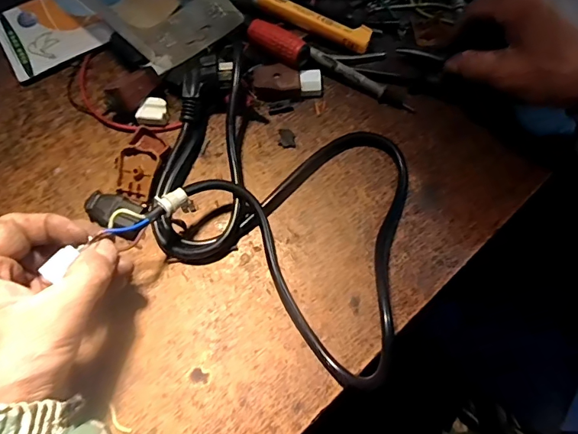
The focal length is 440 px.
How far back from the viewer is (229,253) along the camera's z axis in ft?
1.12

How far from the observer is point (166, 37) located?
1.149 ft

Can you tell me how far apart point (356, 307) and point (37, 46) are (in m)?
0.37

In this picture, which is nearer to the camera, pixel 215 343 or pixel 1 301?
pixel 1 301

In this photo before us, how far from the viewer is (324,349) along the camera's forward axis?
307mm

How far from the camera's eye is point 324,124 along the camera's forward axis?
38.0cm

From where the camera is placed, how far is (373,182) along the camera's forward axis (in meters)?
0.36

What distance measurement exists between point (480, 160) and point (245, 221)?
199mm

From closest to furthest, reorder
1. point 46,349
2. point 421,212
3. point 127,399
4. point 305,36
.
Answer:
point 46,349 → point 127,399 → point 421,212 → point 305,36

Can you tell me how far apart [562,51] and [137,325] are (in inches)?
13.51

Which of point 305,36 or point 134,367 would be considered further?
point 305,36

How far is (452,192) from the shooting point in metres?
0.35

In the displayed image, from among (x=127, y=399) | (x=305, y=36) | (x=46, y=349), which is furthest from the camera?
(x=305, y=36)

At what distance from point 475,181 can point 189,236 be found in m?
0.23

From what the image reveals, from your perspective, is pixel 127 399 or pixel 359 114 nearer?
pixel 127 399

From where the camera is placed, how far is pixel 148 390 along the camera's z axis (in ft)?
1.00

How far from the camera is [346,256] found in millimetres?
335

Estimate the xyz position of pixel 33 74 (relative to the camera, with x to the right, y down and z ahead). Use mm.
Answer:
(-228, -127, 399)

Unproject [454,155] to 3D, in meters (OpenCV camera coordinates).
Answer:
(0.139, -0.051, 0.363)

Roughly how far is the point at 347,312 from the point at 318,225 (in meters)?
0.07

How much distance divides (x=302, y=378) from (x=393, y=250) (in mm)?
116

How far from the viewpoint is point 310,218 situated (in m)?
0.35

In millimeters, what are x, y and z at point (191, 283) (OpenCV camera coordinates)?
(-73, 50, 331)
